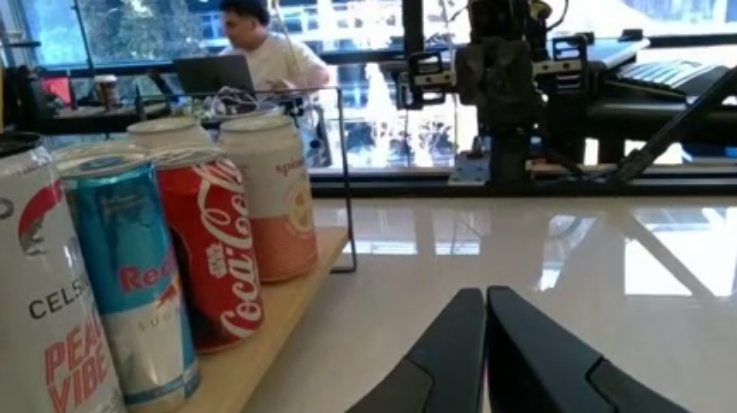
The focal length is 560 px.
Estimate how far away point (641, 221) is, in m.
0.653
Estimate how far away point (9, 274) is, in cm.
19.6
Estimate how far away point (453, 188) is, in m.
0.771
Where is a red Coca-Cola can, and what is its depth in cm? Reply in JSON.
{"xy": [198, 174], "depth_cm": 30.7}
